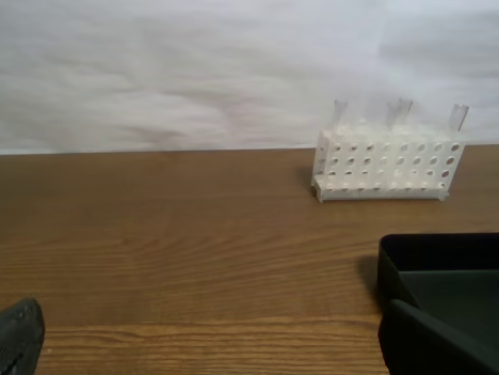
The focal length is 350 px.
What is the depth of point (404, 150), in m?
0.443
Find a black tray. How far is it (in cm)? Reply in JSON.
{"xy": [478, 278], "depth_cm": 34.3}
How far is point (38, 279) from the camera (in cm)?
35.3
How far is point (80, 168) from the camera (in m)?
0.577
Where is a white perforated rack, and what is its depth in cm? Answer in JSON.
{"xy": [390, 160], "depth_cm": 45.1}
